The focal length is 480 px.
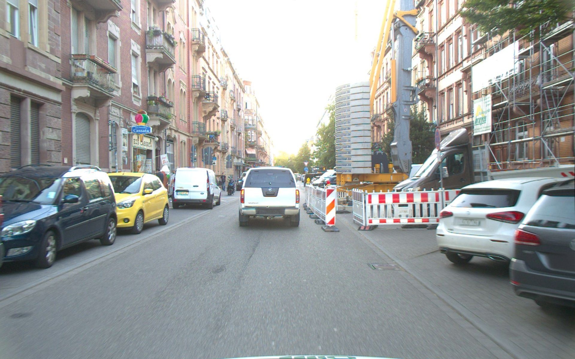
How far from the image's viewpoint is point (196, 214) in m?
19.0

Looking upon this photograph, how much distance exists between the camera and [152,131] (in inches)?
920

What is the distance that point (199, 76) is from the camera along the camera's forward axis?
41413mm

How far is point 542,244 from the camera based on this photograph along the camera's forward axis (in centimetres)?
492

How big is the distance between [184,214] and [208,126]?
2825cm

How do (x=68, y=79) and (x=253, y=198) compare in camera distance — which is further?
(x=68, y=79)

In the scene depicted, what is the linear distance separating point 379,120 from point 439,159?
165ft

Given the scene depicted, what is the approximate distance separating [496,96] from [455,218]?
2286cm

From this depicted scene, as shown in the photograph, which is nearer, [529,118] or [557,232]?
[557,232]

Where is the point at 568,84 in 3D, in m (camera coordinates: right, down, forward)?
(11.73, -3.73, 20.52)

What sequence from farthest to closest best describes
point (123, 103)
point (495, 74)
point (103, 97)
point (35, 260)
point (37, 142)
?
1. point (495, 74)
2. point (123, 103)
3. point (103, 97)
4. point (37, 142)
5. point (35, 260)

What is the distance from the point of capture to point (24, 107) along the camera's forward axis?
14031mm

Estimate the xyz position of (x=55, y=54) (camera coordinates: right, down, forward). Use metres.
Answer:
(-7.67, -3.78, 15.67)

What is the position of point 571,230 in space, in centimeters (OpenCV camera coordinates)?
(272, 50, 470)

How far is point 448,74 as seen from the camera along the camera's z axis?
3707cm

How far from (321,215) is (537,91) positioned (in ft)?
46.6

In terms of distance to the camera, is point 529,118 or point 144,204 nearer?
point 144,204

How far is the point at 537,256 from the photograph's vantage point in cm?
495

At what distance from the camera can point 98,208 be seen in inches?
381

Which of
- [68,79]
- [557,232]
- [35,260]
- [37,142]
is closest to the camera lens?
[557,232]

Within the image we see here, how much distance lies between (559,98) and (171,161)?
22997 millimetres

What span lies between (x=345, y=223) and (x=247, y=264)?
7.81m

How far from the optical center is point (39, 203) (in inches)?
313
